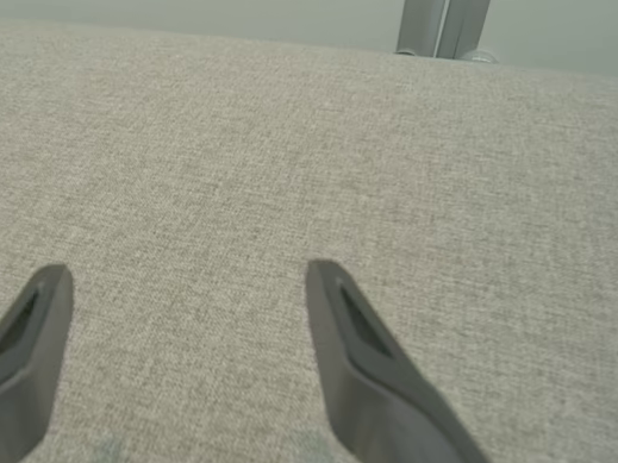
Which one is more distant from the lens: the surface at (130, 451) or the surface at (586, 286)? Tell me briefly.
Looks like the surface at (586, 286).
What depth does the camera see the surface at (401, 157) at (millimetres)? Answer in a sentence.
It's roughly 230 mm from the lens.
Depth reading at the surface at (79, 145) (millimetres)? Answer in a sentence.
The camera is 220 mm from the surface at (79, 145).
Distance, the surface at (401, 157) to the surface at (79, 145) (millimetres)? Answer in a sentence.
It comes to 123 mm.
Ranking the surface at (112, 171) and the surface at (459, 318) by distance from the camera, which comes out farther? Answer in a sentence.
The surface at (112, 171) is the farther one.
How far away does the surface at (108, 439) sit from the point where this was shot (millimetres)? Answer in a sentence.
The camera is 131 mm from the surface at (108, 439).
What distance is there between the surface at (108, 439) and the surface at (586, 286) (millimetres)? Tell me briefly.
Looks like 138 mm.
